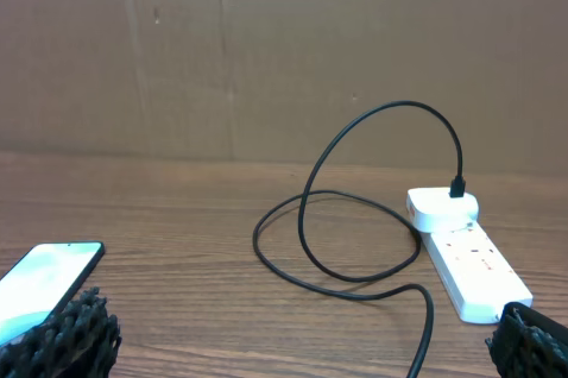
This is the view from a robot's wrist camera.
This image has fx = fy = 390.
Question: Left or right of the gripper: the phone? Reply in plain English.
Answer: Going by the photo, left.

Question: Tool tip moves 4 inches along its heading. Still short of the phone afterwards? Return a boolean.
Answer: true

